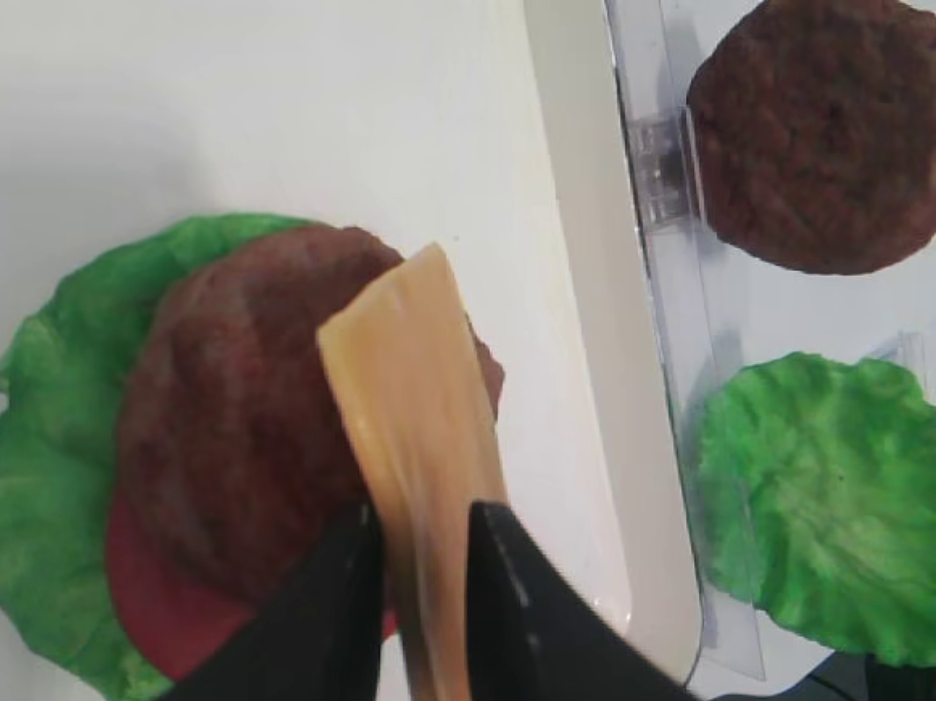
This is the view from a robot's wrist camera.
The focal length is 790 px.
[INFO] wrist-cam end effector alignment to the grainy patty at [812, 103]: right: 11.7 centimeters, then up: 5.2 centimeters
